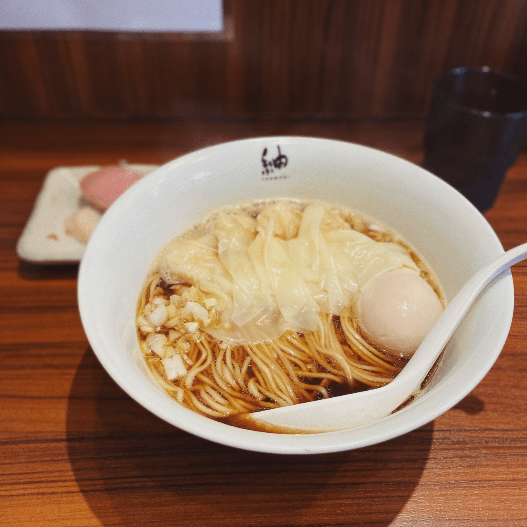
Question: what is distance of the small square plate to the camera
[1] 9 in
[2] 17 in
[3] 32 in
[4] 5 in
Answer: 2

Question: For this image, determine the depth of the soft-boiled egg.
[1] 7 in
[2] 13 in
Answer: 2

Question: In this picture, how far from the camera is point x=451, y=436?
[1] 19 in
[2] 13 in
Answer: 2

